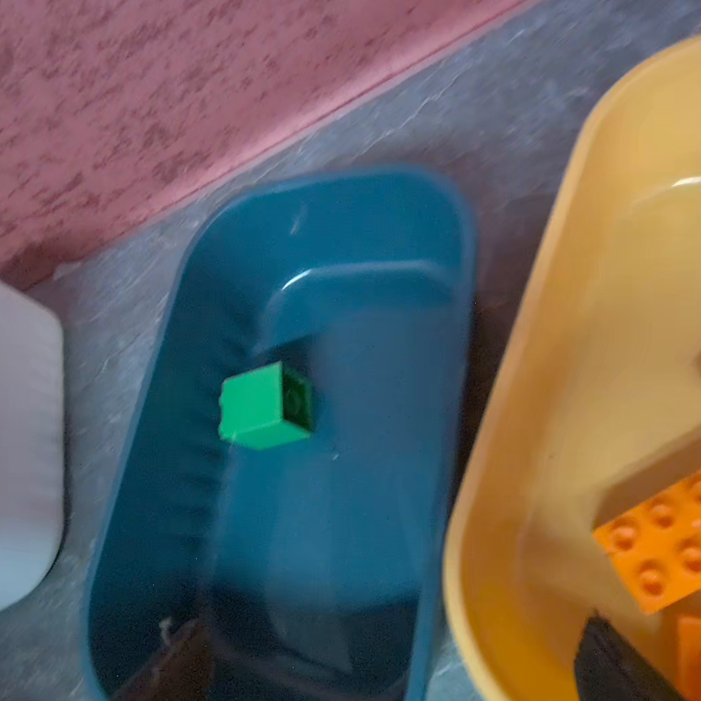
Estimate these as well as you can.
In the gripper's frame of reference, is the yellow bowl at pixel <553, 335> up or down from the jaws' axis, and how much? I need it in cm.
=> The up/down offset of the yellow bowl at pixel <553, 335> from the tool axis, in the tool frame, is 2 centimeters up.
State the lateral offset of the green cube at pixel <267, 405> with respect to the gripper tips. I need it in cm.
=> It comes to 6 centimeters to the left.
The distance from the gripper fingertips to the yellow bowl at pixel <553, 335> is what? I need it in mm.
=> 141 millimeters away.
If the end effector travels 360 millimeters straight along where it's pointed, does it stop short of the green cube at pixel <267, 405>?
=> No
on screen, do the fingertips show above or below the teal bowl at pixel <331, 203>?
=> In the picture, the fingertips are below the teal bowl at pixel <331, 203>.
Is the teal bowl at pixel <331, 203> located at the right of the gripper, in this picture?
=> No
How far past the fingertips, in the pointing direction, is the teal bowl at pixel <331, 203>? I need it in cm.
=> The teal bowl at pixel <331, 203> is 19 centimeters ahead.
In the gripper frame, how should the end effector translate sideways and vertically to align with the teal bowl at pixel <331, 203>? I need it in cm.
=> The in-plane displacement from the gripper axis to the teal bowl at pixel <331, 203> amounts to 3 centimeters to the left and 6 centimeters up.
